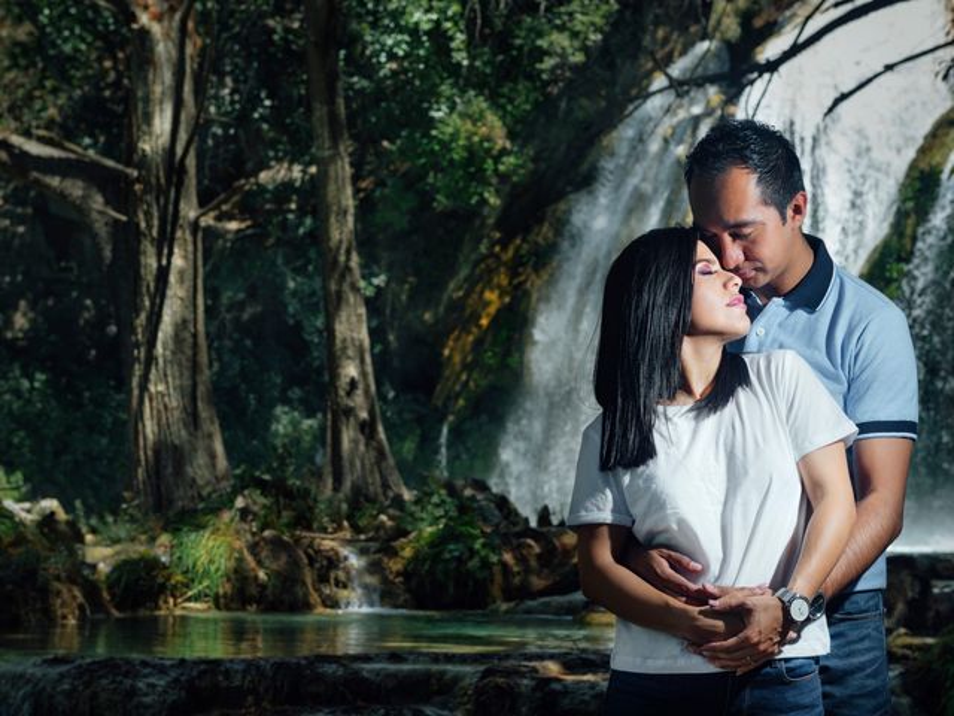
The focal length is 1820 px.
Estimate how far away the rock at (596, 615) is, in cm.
1293.8
